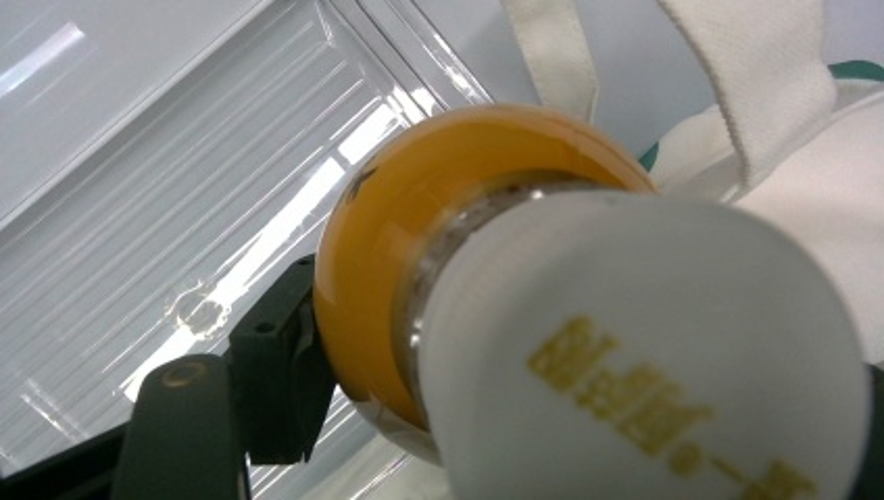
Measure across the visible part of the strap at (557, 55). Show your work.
True span ≈ 2.3 cm
Endpoints: (527, 67), (587, 44)
Span in the image = sqrt((587 - 527)^2 + (67 - 44)^2) = 64 px
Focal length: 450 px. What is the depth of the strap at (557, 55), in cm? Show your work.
Distance = focal length * true span / span in the image = 450 * 2.3 / 64 = 16.2 cm
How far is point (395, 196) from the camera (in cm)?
8.2
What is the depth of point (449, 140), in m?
0.08
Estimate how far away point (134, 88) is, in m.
0.18
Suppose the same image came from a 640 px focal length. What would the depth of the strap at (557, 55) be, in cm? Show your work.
Distance = focal length * true span / span in the image = 640 * 2.3 / 64 = 23.0 cm
